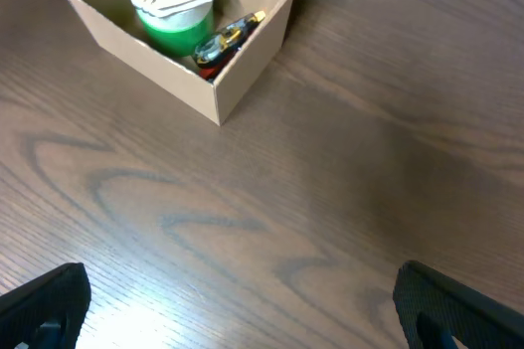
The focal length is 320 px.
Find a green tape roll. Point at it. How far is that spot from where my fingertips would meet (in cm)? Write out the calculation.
Where the fingertips would meet: at (239, 287), depth: about 9.5 cm
Green tape roll: at (177, 31), depth: about 35.7 cm
Ahead = object depth - fingertip depth = 35.7 - 9.5 = 26.2 cm
Right of the fingertips: about -6.9 cm
Down from the fingertips: about -18.7 cm
Straight-line distance = sqrt(ahead^2 + right^2 + down^2) = sqrt(26.2^2 + (-6.9)^2 + (-18.7)^2) = 32.9 cm
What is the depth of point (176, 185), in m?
0.369
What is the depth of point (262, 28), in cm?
30.9
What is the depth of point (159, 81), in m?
0.382
